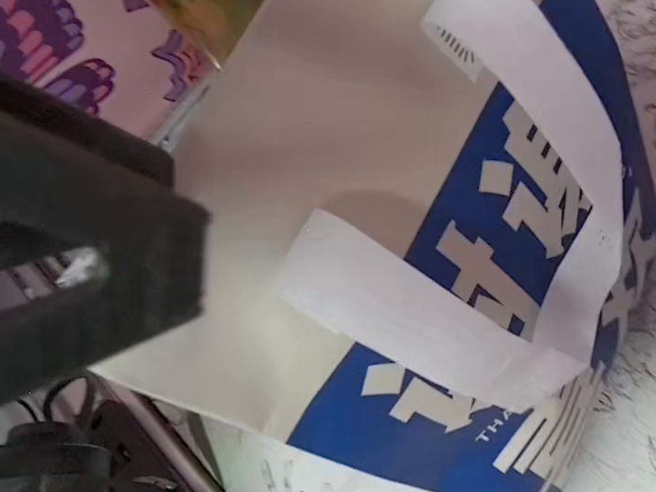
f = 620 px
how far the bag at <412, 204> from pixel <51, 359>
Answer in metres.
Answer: 0.115
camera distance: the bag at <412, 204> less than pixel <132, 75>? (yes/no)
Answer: yes
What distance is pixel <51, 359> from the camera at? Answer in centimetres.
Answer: 8.0
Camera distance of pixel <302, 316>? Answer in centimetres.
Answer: 17.1
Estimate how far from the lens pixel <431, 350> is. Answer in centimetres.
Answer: 18.4
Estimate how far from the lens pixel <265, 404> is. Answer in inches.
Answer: 6.9
